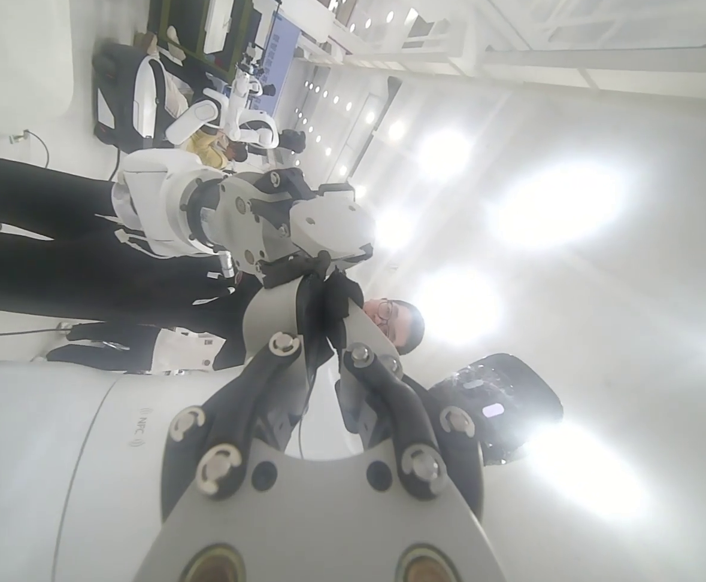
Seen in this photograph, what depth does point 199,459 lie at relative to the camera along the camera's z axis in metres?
0.062

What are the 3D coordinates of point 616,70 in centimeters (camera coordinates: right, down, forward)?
(323.6, -274.3, 358.7)

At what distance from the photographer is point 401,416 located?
0.240 feet

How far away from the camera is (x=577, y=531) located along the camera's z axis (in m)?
4.255

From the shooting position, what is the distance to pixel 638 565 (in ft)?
13.096

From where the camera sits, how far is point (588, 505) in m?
4.314

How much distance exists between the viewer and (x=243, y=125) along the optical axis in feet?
6.716

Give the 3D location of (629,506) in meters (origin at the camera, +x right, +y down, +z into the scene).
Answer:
(3.684, 2.909, 4.048)

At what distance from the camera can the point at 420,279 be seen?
5902 mm

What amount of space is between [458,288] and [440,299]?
0.430 metres

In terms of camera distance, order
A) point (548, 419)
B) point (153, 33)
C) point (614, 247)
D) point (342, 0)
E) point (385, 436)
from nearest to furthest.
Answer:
point (385, 436), point (548, 419), point (153, 33), point (614, 247), point (342, 0)

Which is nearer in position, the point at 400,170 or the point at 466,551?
the point at 466,551

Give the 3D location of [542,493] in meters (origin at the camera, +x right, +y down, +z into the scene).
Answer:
(2.918, 3.149, 4.547)

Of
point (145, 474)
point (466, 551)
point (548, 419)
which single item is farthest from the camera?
point (548, 419)

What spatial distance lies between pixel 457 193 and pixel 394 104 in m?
2.908

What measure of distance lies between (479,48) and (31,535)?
259.87 inches

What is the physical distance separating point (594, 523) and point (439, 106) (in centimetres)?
738.4

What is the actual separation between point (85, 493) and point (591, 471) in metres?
5.997

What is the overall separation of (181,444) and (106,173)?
3.041 meters

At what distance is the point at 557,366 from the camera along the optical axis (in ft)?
14.767

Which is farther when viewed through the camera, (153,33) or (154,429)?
(153,33)

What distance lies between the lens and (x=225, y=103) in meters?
2.007
